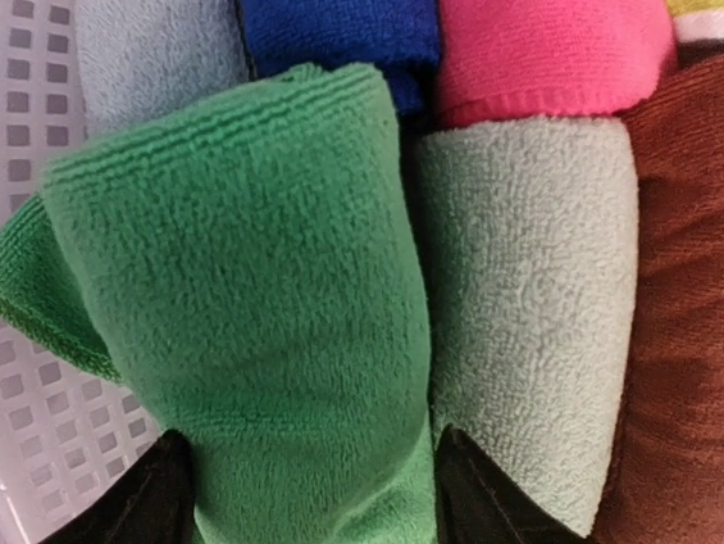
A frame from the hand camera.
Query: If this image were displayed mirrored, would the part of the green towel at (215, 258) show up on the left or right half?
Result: Right
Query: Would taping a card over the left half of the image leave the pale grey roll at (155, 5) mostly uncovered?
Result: No
